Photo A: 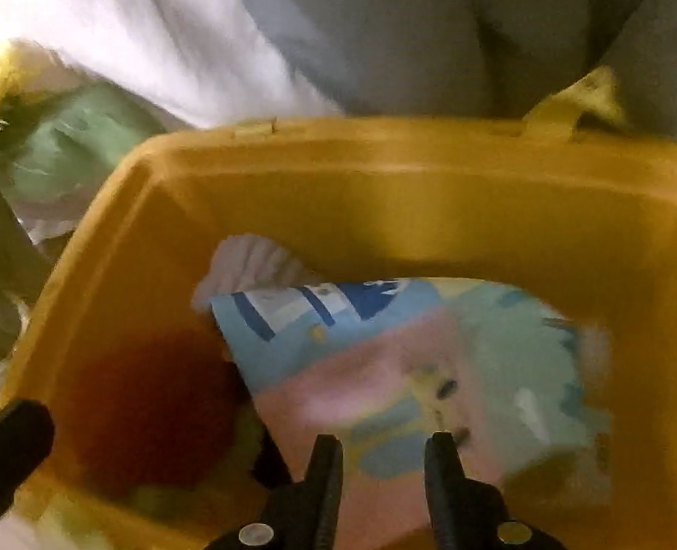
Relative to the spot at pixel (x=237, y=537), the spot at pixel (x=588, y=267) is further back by 14 cm.
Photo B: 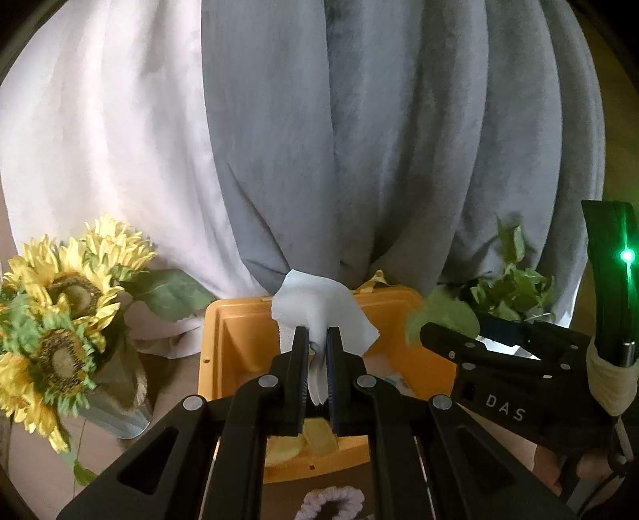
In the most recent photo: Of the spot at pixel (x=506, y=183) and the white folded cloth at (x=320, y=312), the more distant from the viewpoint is the spot at pixel (x=506, y=183).
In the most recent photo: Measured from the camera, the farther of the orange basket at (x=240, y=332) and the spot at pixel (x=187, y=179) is the orange basket at (x=240, y=332).
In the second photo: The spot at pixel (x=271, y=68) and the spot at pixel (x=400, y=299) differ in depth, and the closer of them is the spot at pixel (x=271, y=68).
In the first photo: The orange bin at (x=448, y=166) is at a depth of 19 cm.
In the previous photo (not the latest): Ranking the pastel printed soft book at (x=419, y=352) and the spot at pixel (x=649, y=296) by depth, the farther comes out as the spot at pixel (x=649, y=296).
